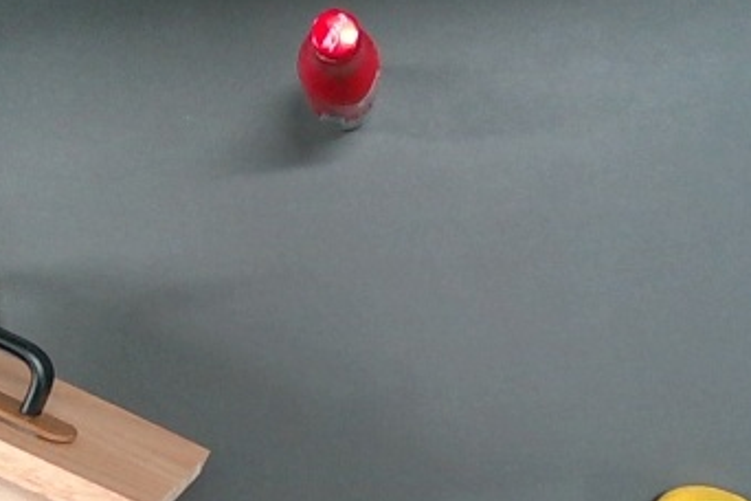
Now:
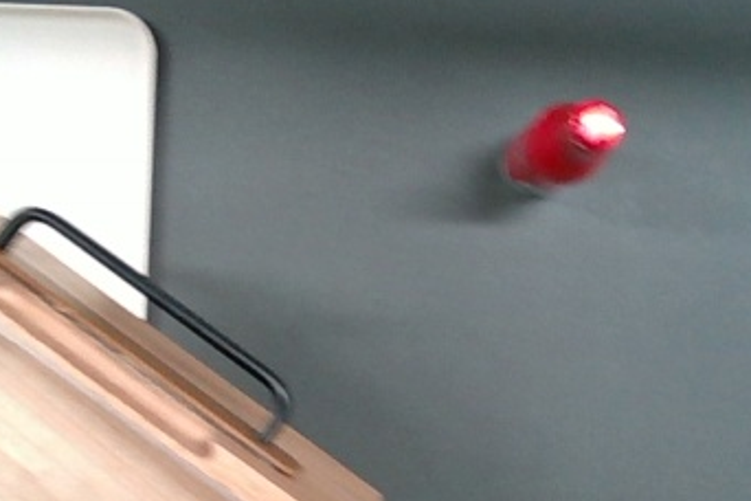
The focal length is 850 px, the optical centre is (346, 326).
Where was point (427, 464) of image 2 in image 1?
[295, 418]
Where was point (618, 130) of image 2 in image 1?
[364, 38]
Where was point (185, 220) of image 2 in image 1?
[4, 221]
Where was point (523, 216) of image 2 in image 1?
[340, 151]
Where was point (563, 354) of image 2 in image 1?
[408, 282]
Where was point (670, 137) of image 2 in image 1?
[472, 43]
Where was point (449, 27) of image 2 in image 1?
out of view
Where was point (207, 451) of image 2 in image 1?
out of view
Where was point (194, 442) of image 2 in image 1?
out of view
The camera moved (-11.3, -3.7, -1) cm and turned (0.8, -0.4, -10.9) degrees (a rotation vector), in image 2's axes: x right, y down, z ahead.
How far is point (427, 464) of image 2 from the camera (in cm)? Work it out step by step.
Same point in image 1: (295, 418)
Lens distortion: small
Without the rotation = (295, 418) rotated by (-0.8, 0.4, 10.9) degrees = (283, 419)
Parallax in x = 283 - 427 = -144 px
Pixels from centre = 283 - 346 = -63 px
Depth = (focal length · move right - pixels from centre · move ahead) / parallax = (850 · (-11.3) - (-63) · (-1)) / (-144) = (-9605 - 63) / (-144) = -9668 / (-144) = 67.1 cm
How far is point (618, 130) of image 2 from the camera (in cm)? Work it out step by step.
Same point in image 1: (364, 38)
Lens distortion: small
Without the rotation = (364, 38) rotated by (-0.8, 0.4, 10.9) degrees = (423, 60)
Parallax in x = 423 - 618 = -195 px
Pixels from centre = 423 - 346 = 77 px
Depth = (focal length · move right - pixels from centre · move ahead) / parallax = (850 · (-11.3) - 77 · (-1)) / (-195) = (-9605 - (-77)) / (-195) = -9528 / (-195) = 48.9 cm
